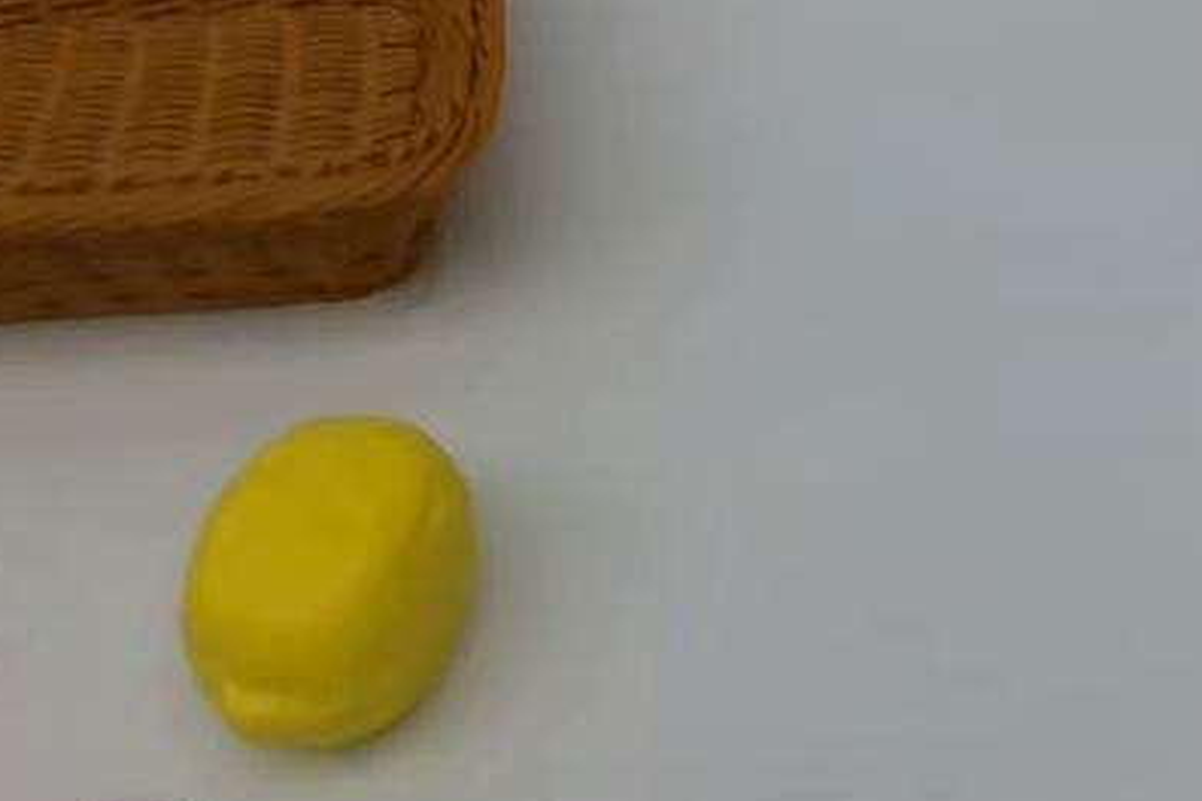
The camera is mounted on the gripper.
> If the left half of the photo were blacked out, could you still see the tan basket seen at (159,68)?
No.
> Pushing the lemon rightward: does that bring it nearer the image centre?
Yes.
